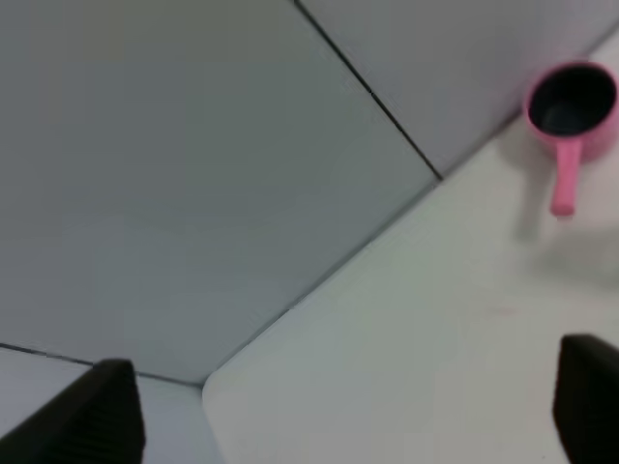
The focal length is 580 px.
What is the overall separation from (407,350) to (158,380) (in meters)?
0.32

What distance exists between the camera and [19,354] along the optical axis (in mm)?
619

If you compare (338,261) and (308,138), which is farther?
(338,261)

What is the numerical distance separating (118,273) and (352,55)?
0.31 m

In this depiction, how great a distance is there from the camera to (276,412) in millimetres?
725

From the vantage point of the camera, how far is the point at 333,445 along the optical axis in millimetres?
671

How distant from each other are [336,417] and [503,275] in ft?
0.82

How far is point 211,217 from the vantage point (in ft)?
1.95

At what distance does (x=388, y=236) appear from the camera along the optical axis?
74.6 cm

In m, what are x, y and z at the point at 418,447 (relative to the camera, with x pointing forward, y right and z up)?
(0.623, 0.109, -0.223)

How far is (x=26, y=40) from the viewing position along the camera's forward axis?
1.311ft

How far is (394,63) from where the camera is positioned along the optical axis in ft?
1.83

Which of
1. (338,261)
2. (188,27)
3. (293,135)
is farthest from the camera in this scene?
(338,261)

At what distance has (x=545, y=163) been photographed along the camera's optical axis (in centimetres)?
67.9

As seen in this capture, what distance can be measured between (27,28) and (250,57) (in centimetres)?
16.5

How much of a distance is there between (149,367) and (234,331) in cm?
11.1

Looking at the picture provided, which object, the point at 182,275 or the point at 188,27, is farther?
the point at 182,275

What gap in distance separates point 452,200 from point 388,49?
0.792 feet

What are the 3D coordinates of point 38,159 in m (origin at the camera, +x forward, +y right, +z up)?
(0.465, -0.217, 0.059)

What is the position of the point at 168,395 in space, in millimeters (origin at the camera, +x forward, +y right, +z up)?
(755, -187, -205)

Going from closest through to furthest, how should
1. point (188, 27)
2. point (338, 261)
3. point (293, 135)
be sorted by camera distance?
point (188, 27) < point (293, 135) < point (338, 261)

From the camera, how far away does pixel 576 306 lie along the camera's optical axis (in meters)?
0.60
